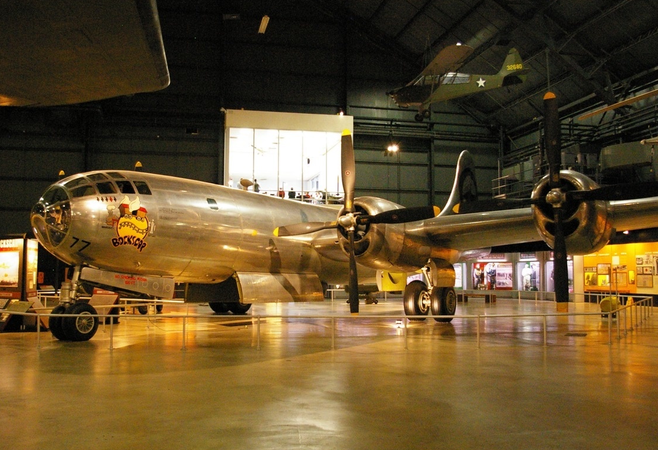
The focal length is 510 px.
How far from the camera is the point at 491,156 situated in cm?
3924

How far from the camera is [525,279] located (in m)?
33.2

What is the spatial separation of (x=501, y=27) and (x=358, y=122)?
38.6 feet

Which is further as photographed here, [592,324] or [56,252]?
[592,324]

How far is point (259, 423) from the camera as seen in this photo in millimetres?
5139

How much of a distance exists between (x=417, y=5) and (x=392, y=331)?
23.6m

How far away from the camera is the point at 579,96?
30.1 meters

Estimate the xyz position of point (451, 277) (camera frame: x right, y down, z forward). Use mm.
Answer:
(3932, 1693, 16425)

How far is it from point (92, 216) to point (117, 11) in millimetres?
8928

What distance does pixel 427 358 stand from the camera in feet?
31.4

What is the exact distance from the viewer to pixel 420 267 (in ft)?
52.8

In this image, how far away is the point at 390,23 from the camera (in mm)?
34804

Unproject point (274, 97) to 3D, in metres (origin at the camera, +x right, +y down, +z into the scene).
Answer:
(-3.74, -8.77, 34.91)

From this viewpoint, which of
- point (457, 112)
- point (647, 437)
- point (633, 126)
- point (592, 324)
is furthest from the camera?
point (457, 112)

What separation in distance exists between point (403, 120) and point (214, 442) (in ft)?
115

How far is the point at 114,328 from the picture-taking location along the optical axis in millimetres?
14798

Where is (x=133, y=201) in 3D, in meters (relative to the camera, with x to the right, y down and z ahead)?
(-4.60, -0.56, 11.87)

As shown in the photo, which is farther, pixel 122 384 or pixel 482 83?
pixel 482 83

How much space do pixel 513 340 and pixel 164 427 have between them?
9873mm

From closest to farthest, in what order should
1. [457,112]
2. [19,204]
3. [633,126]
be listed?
[633,126], [19,204], [457,112]

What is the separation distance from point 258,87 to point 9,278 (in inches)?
914

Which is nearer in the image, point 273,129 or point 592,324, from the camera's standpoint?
point 592,324

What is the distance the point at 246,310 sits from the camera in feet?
62.9
